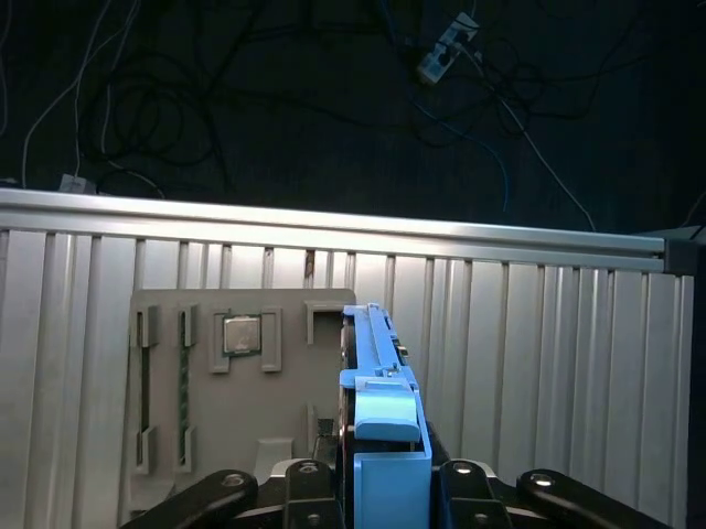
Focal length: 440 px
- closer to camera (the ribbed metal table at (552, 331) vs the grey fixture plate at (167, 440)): the grey fixture plate
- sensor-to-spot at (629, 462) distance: 0.46 m
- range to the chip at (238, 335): 0.40 m
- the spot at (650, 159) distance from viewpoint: 1.37 m
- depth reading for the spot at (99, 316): 0.40 m
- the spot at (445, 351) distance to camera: 0.44 m
